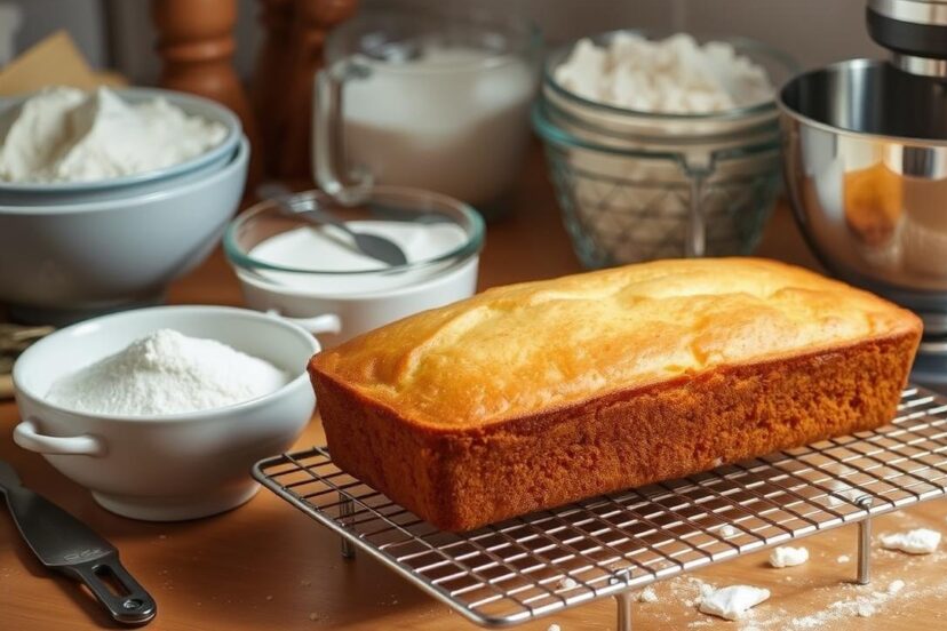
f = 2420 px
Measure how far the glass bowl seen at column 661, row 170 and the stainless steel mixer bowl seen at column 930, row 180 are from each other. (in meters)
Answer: approx. 0.233 m
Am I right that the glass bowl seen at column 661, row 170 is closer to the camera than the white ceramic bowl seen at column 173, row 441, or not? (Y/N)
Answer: N
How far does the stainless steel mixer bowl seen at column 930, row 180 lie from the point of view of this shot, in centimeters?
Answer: approx. 144.3 cm
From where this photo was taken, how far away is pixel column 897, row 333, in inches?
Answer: approx. 53.3 in
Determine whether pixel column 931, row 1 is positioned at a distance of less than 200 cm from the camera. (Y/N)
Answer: Y
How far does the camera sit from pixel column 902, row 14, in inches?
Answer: approx. 55.3 in
